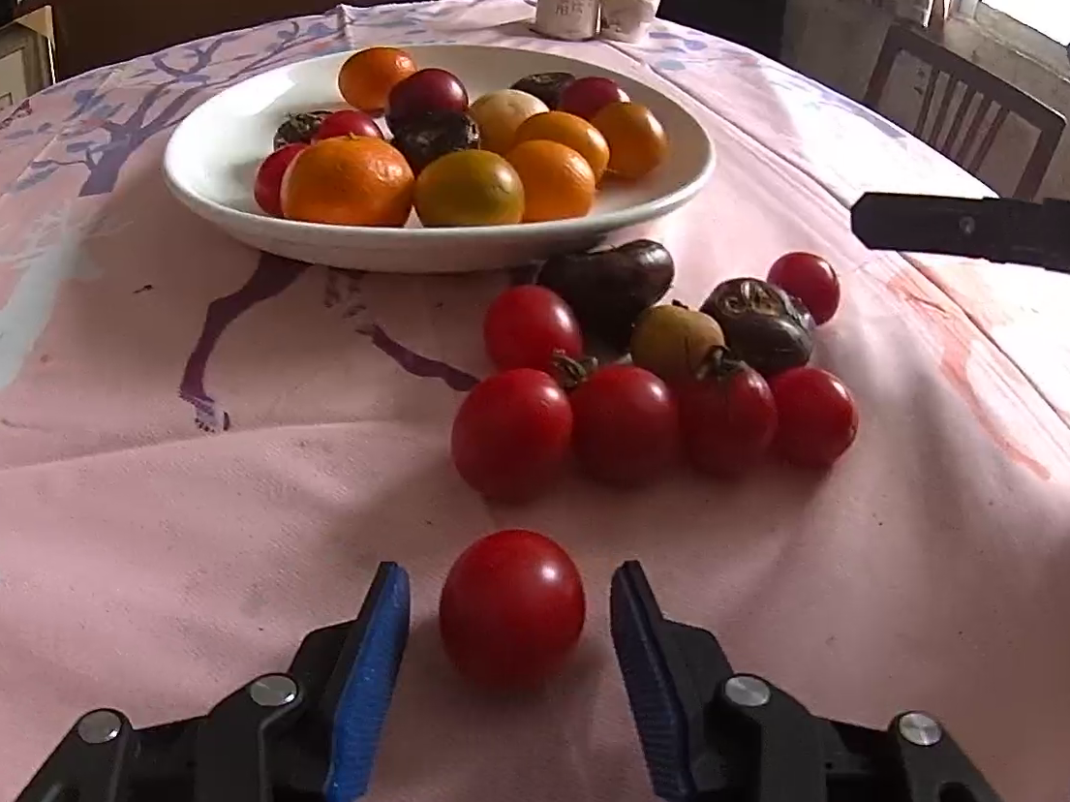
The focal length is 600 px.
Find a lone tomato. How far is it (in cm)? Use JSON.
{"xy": [512, 606], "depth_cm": 10.3}
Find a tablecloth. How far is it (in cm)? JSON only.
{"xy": [81, 474], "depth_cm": 14.4}
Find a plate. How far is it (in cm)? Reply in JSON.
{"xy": [207, 169], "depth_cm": 23.2}
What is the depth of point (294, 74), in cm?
29.5
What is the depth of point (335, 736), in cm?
6.9
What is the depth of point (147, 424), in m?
0.159
